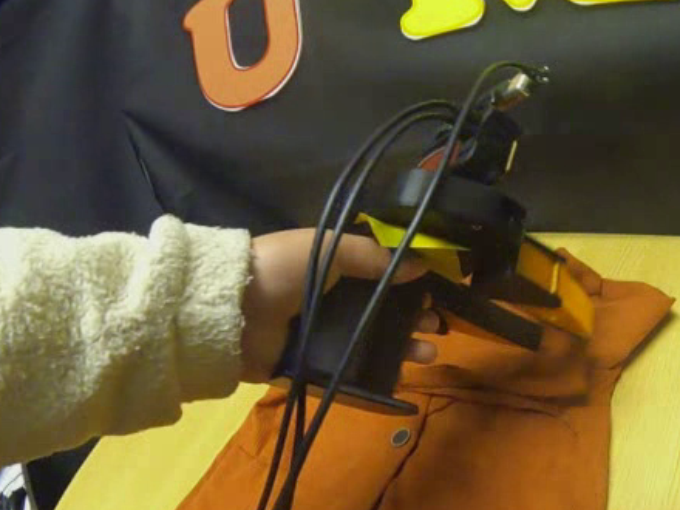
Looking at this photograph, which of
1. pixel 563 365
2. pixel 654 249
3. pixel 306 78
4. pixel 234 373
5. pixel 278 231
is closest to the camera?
pixel 234 373

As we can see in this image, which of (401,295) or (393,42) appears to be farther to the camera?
(393,42)

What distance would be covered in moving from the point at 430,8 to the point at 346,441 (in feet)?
1.790

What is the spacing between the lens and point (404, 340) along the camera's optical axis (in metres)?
0.252

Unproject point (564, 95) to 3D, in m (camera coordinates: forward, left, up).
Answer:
(0.503, -0.228, 0.215)

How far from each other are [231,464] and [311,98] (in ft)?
1.844

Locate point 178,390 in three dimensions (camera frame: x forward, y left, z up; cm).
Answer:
(22.7, 8.4, -6.4)

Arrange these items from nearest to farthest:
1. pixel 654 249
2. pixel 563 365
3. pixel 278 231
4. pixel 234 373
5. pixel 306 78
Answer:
pixel 234 373 → pixel 563 365 → pixel 654 249 → pixel 306 78 → pixel 278 231

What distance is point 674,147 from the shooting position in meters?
0.458

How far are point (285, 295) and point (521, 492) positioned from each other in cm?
24.3

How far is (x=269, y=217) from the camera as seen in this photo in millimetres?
1033

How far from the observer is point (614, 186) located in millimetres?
547

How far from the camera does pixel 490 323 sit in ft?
0.958

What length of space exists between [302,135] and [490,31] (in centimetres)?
37.2

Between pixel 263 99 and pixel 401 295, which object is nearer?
pixel 401 295

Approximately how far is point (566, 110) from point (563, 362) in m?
0.329

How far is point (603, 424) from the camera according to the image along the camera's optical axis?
0.328 metres

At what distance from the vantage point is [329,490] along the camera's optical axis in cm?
40.5

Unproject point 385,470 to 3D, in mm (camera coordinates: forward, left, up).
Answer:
(392, -27, -204)

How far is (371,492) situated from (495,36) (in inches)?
21.20

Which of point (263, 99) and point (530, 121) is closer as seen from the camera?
point (530, 121)

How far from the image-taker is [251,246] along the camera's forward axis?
243 mm

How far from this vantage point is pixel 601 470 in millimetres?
290
